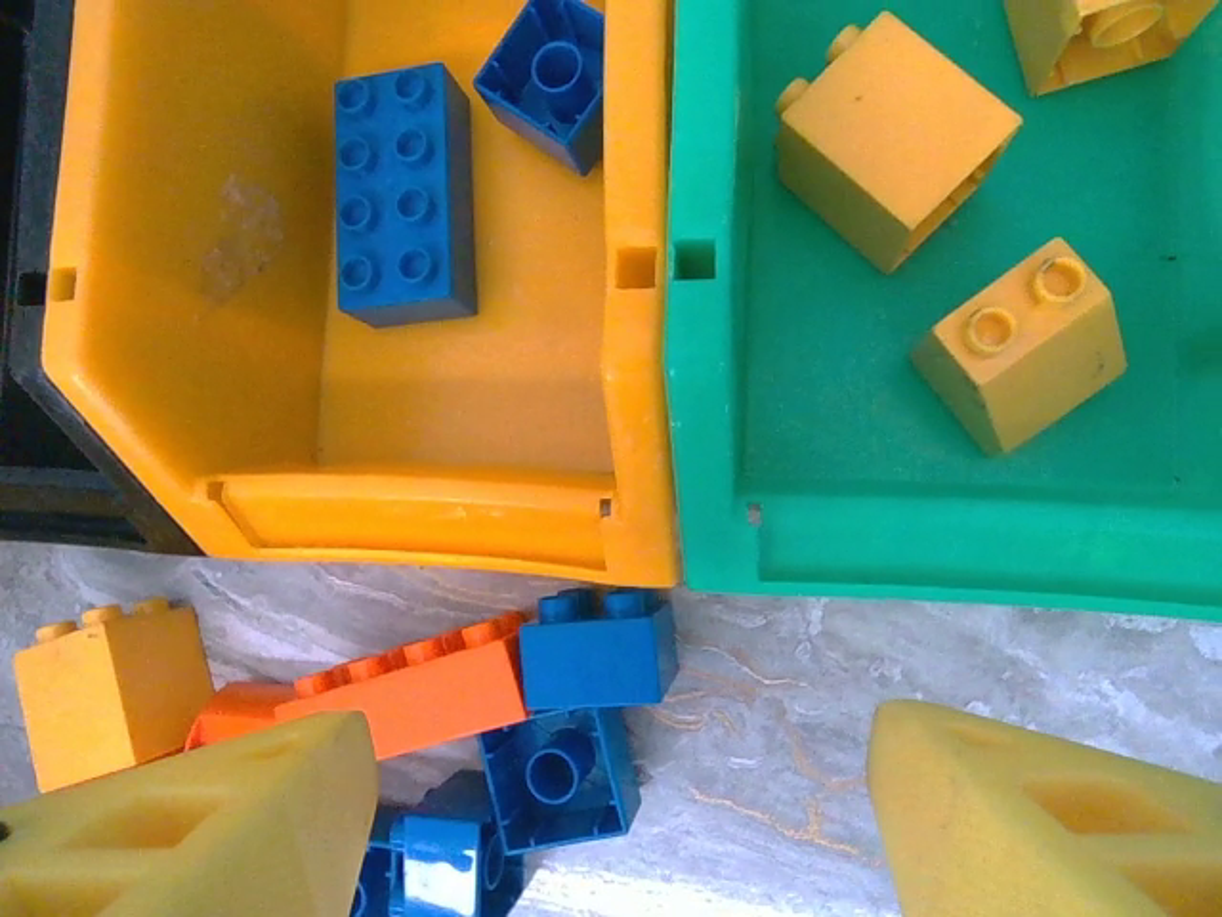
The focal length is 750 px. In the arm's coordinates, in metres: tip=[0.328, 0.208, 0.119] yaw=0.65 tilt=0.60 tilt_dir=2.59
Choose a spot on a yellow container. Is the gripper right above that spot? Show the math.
Yellow container: at (365, 501)
Going straight down, the gripper lands at: (713, 638)
Offset right in the image: about -0.070 m
Offset up in the image: about 0.035 m
Image right, in the arm's axes = (cos(yaw), sin(yaw)) = (cos(0.65), sin(0.65)) = (0.796, 0.605)
Image up, in the arm's axes = (-sin(yaw), cos(yaw)) = (-0.605, 0.796)
Move = offset right * image right + offset up * image up = -0.070 * (0.796, 0.605) + 0.035 * (-0.605, 0.796) = (-0.077, -0.014) m
New position = tip + move = (0.328, 0.208) + (-0.077, -0.014) = (0.251, 0.194) m
Distance to move = sqrt((-0.077)^2 + (-0.014)^2) = 0.078 m
Lined up (within 0.02 m)? 0.078 >= 0.02, so no
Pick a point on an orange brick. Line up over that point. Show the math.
Orange brick: at (384, 698)
Going straight down, the gripper lands at: (713, 638)
Offset right in the image: about -0.074 m
Offset up in the image: about -0.012 m
Image right, in the arm's axes = (cos(yaw), sin(yaw)) = (cos(0.65), sin(0.65)) = (0.796, 0.605)
Image up, in the arm's axes = (-sin(yaw), cos(yaw)) = (-0.605, 0.796)
Move = offset right * image right + offset up * image up = -0.074 * (0.796, 0.605) + (-0.012) * (-0.605, 0.796) = (-0.052, -0.054) m
New position = tip + move = (0.328, 0.208) + (-0.052, -0.054) = (0.276, 0.154) m
Distance to move = sqrt((-0.052)^2 + (-0.054)^2) = 0.075 m
Lined up already (within 0.02 m)? 0.075 >= 0.02, so no
